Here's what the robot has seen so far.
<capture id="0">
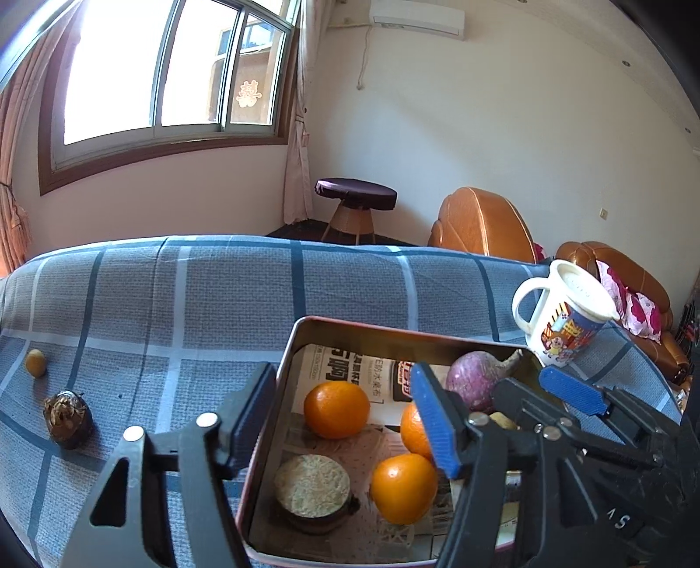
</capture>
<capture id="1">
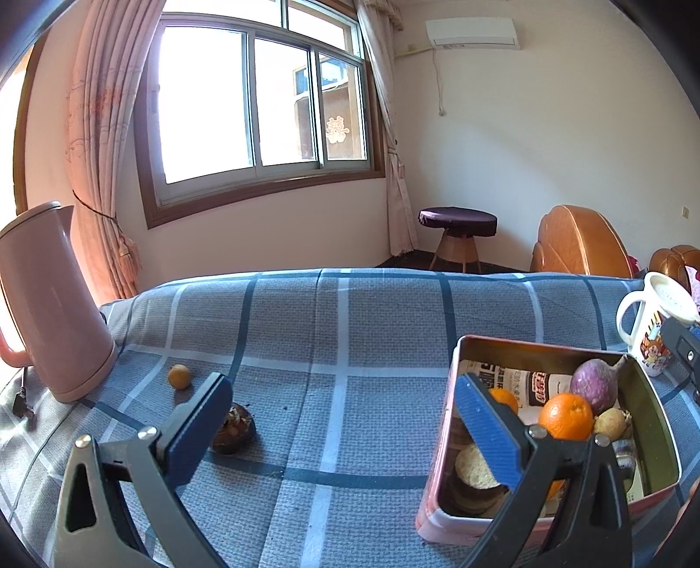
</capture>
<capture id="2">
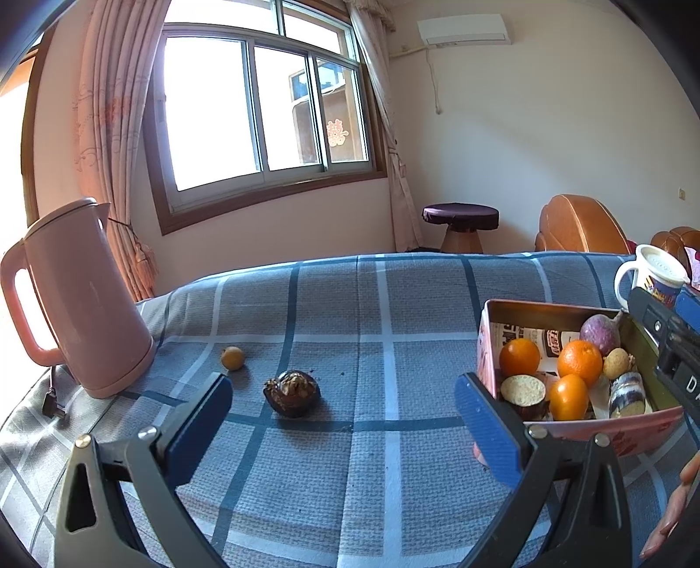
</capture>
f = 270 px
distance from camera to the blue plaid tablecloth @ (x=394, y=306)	29cm
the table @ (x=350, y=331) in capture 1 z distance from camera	26cm
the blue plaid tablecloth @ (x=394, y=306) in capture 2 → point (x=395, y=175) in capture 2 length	213cm
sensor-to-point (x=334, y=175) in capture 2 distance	166cm
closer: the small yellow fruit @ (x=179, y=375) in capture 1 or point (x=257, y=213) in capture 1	The small yellow fruit @ (x=179, y=375) in capture 1
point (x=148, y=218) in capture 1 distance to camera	79cm
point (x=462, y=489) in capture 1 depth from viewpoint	10cm
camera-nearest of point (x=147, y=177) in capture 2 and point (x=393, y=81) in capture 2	Point (x=147, y=177) in capture 2
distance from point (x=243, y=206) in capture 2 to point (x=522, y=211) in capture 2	218cm
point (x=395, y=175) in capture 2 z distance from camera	209cm
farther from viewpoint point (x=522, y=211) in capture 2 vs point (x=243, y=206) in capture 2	Point (x=522, y=211) in capture 2
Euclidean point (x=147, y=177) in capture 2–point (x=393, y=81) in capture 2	229cm
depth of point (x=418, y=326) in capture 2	28cm
